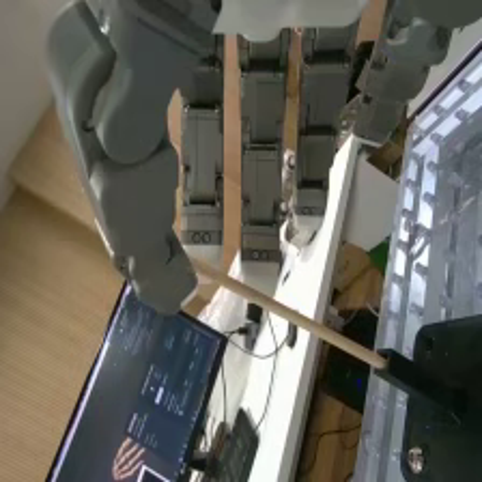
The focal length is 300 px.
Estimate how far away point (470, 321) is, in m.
0.158
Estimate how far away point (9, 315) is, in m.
2.312
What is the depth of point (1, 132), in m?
2.208
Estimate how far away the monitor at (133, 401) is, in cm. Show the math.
Physical span ≈ 31.9 cm
Edge pixels: (87, 383), (199, 428)
Apparent span = √((199 − 87)² + (428 − 383)²) = 121 px
Distance = focal length × physical span / apparent span = 300 × 31.9 / 121 = 79.1 cm
